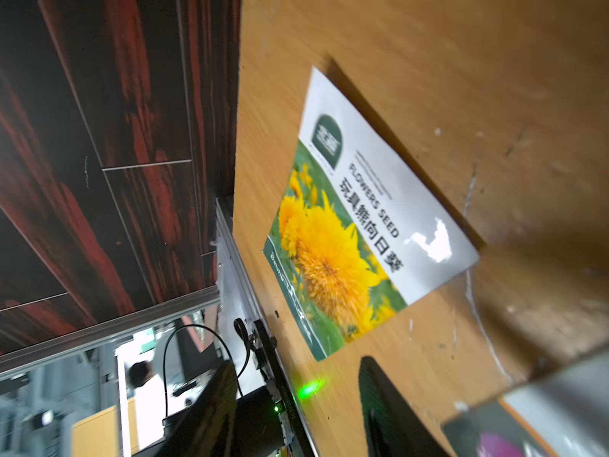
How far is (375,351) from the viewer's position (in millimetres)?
147

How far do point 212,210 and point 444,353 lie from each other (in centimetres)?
43.3

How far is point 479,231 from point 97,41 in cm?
35.0

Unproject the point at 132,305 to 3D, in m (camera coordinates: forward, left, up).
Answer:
(0.542, 0.379, -0.158)

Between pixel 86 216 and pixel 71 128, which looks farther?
pixel 86 216

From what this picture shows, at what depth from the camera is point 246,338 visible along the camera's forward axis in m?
0.320

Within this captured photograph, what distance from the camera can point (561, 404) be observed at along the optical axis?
0.258 feet

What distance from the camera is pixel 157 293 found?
557 mm

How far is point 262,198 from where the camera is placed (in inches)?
10.10

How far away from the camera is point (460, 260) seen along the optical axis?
0.095 metres

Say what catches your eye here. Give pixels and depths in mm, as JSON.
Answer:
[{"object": "sunflower packet", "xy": [356, 222], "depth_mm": 137}]

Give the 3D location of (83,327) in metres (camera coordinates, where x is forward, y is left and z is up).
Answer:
(0.516, 0.467, -0.195)

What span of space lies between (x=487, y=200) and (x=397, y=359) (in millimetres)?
86

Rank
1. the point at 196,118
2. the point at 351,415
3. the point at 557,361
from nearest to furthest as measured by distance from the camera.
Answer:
the point at 557,361 < the point at 351,415 < the point at 196,118

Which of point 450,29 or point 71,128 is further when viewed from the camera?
point 71,128

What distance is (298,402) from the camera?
283 millimetres

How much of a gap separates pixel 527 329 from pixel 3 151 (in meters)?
0.446

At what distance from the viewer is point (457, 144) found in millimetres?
90
